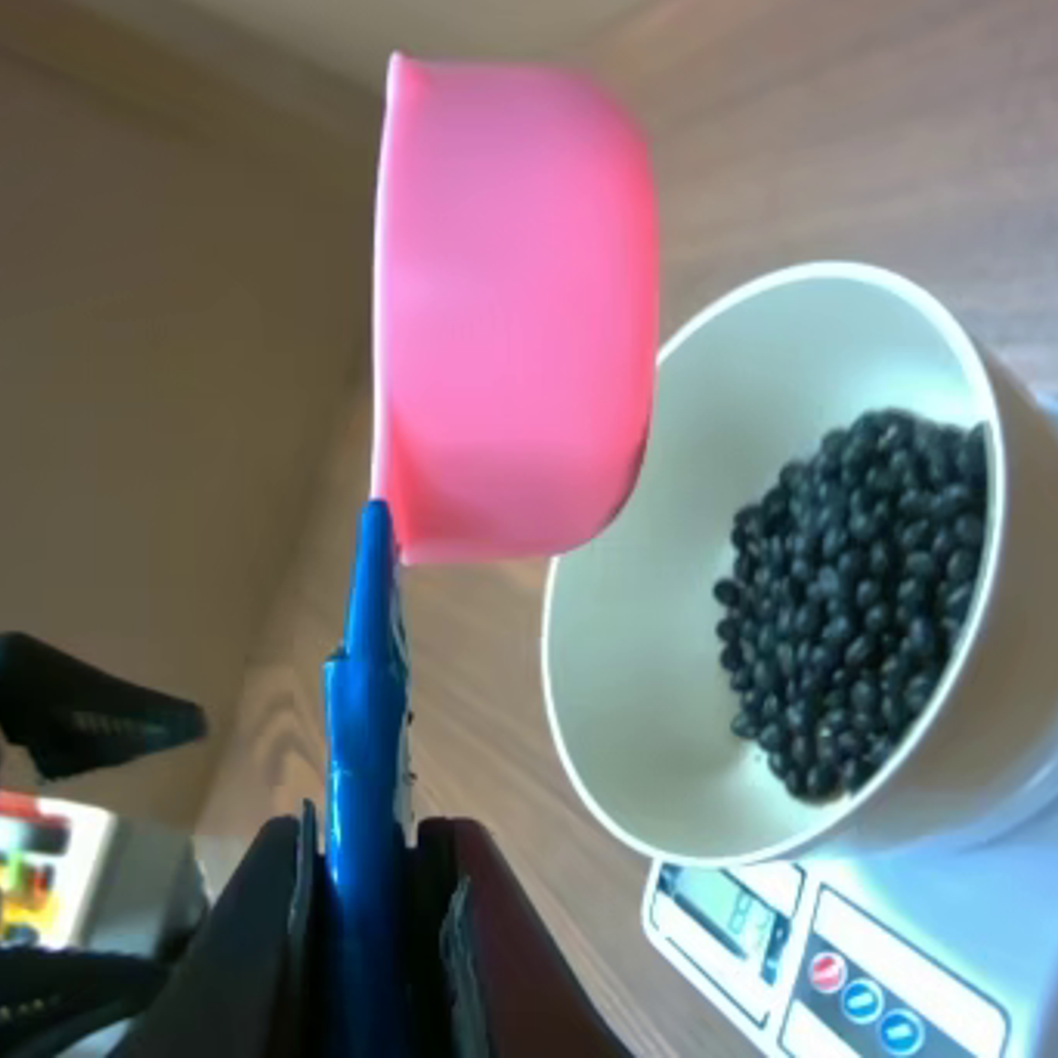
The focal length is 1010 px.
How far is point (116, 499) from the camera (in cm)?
99.0
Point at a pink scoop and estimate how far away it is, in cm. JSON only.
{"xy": [511, 258], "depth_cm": 12.6}
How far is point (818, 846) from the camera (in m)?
0.23
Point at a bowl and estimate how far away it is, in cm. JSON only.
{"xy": [830, 341], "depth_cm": 29.8}
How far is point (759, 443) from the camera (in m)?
0.34
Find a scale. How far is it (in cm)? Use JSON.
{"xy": [911, 951], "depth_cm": 27.6}
